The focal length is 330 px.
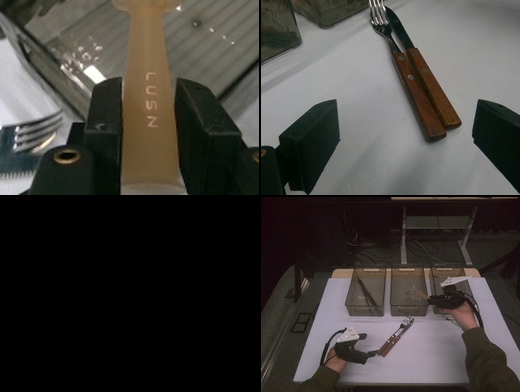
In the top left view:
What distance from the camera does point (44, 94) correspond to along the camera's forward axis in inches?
9.56

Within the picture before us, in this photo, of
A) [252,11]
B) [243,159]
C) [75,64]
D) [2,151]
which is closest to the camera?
[243,159]

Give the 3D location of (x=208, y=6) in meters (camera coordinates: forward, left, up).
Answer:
(0.280, -0.067, 0.078)

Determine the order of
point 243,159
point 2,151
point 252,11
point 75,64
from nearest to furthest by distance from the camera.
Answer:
1. point 243,159
2. point 2,151
3. point 75,64
4. point 252,11

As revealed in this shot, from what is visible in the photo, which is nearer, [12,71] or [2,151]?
[2,151]

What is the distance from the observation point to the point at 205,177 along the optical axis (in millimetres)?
73

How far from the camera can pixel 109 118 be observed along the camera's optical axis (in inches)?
3.08

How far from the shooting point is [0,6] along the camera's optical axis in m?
0.185

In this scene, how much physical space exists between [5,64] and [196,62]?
15.2 cm

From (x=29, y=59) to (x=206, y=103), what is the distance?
160 mm

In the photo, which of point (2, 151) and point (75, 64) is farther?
point (75, 64)

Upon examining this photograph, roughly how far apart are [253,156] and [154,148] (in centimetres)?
2.5

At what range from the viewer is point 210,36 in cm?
26.3

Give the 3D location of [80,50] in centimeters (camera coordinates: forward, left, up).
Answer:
(26.2, 4.0, 3.8)

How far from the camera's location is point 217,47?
10.14 inches

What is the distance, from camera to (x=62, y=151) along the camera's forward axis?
0.231 feet

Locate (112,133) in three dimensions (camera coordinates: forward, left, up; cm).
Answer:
(7.3, 0.4, -0.8)

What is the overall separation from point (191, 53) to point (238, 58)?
1.38 inches

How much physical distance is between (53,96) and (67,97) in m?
0.029

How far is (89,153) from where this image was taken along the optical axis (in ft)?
0.231

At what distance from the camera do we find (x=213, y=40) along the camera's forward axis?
26.1 centimetres

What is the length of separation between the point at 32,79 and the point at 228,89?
0.514 ft
